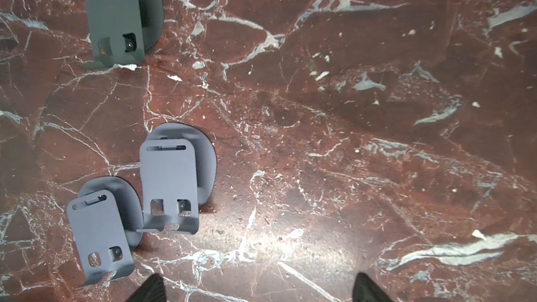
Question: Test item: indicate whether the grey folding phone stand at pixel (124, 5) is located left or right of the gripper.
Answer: Left.

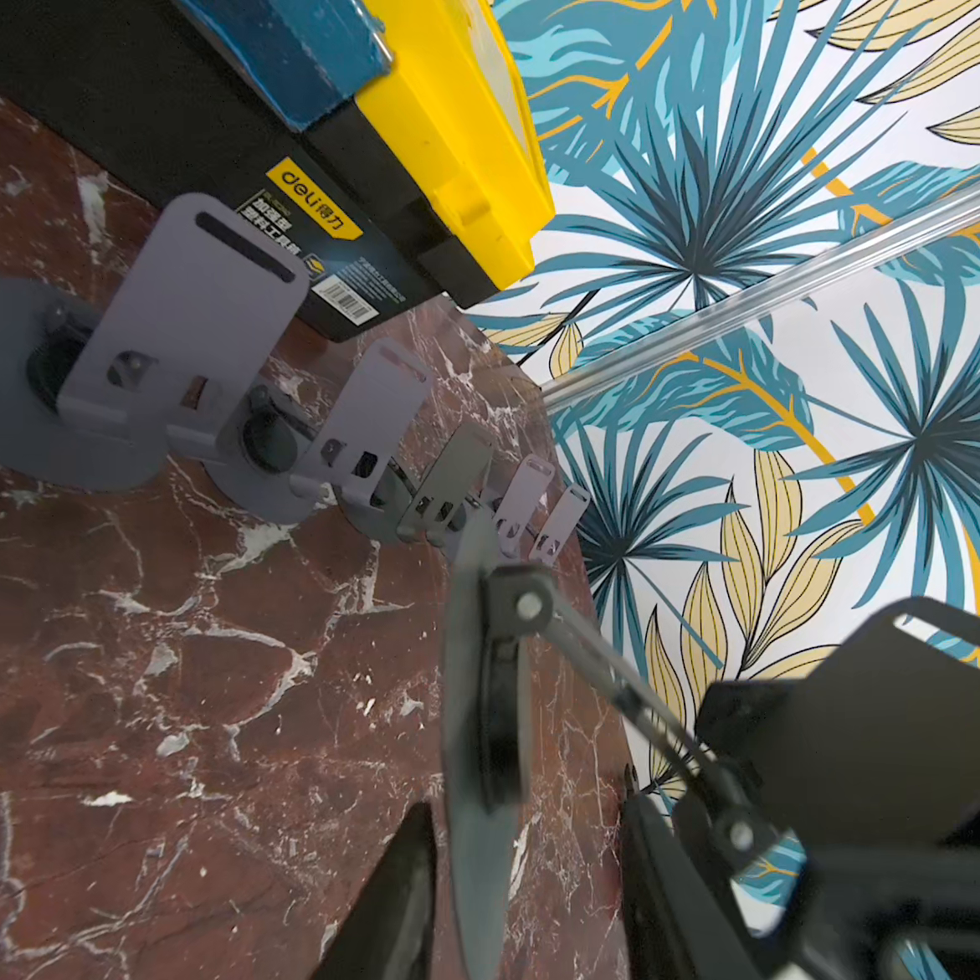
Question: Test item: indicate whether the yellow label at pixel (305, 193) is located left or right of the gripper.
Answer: Left.

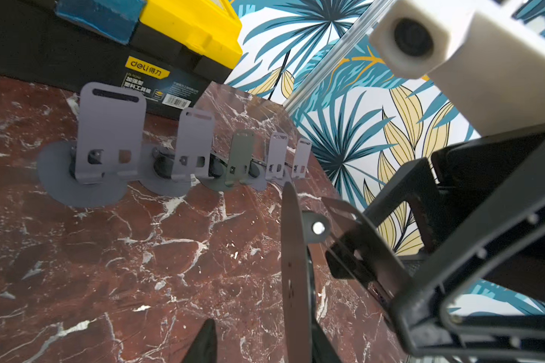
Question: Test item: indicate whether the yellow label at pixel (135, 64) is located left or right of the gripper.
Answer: Left.

